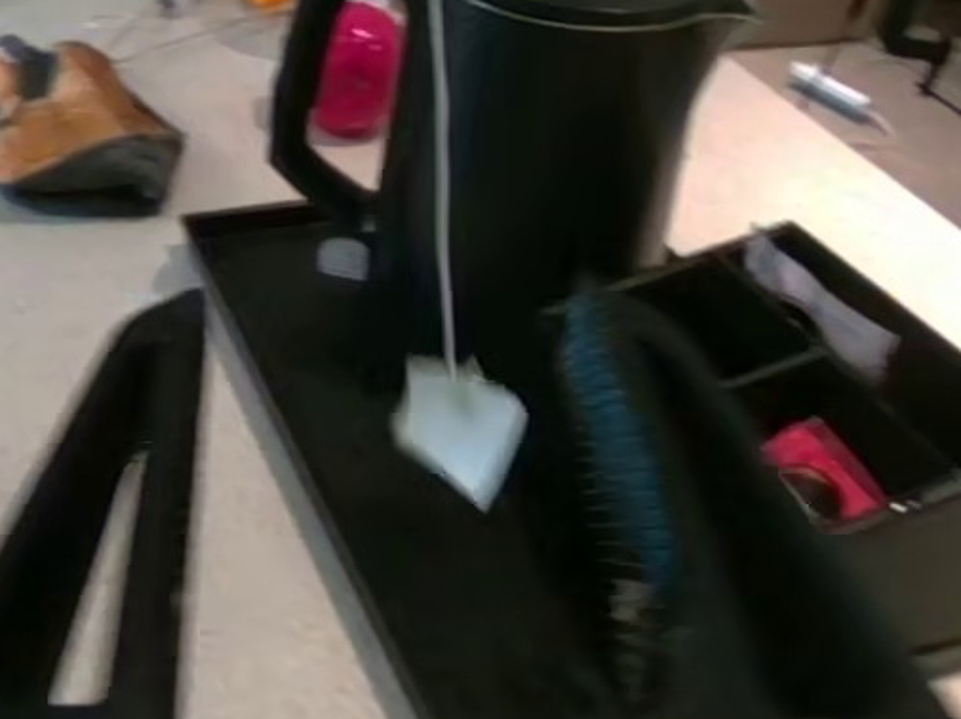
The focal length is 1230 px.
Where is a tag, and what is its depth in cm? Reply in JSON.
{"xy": [465, 417], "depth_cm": 51.9}
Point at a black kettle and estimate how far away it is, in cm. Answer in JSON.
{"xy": [600, 8], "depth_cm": 46.5}
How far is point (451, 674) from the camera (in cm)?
44.1
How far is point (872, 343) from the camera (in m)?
0.449
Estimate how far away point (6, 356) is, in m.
0.584
